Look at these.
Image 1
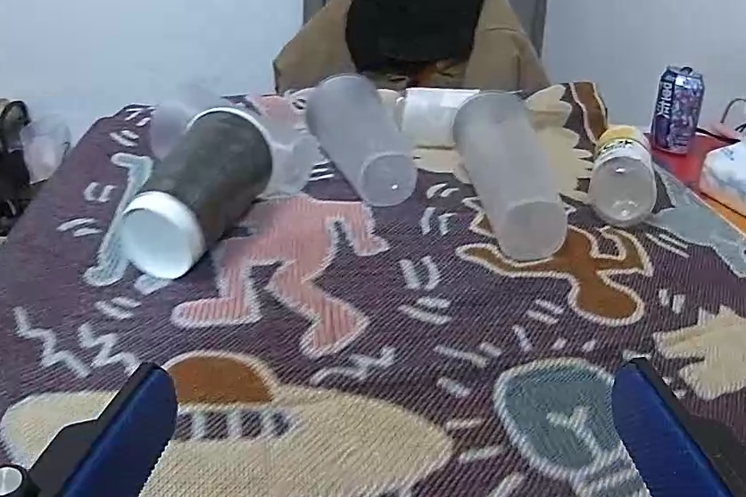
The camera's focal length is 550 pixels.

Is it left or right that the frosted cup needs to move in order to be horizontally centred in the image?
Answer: left
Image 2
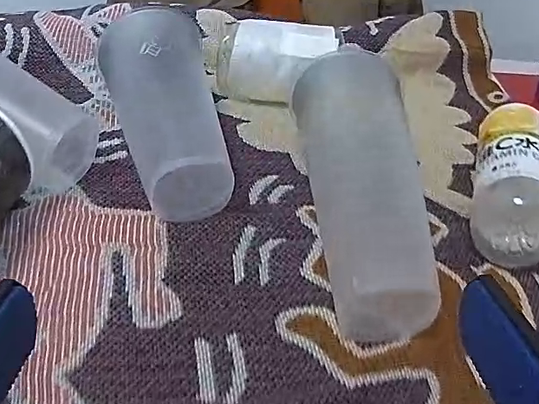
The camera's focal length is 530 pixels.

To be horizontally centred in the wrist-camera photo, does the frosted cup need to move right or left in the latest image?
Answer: right
